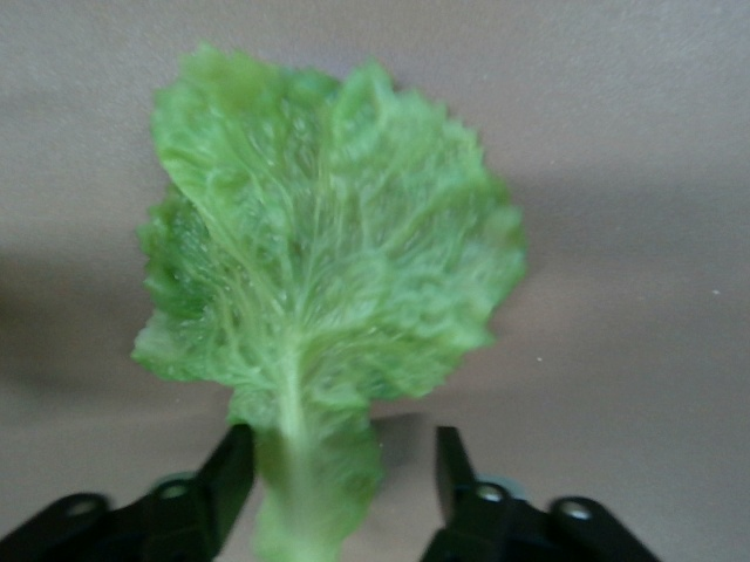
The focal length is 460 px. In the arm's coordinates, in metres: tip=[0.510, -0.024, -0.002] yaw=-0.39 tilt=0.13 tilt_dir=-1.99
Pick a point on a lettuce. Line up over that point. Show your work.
Lettuce: at (316, 269)
Going straight down, the gripper lands at: (347, 447)
Error right in the image ≈ -0.006 m
Error up in the image ≈ 0.070 m
Image right, in the arm's axes = (cos(yaw), sin(yaw)) = (cos(-0.39), sin(-0.39)) = (0.925, -0.380)
Image up, in the arm's axes = (-sin(yaw), cos(yaw)) = (0.380, 0.925)
Move = error right × image right + error up × image up = -0.006 × (0.925, -0.380) + 0.070 × (0.380, 0.925) = (0.021, 0.067) m
Goal = tip + move = (0.510, -0.024) + (0.021, 0.067) = (0.531, 0.043) m
Distance to move = √(0.021² + 0.067²) = 0.070 m
Lined up before moving (within 0.02 m)? 0.070 ≥ 0.02, so no
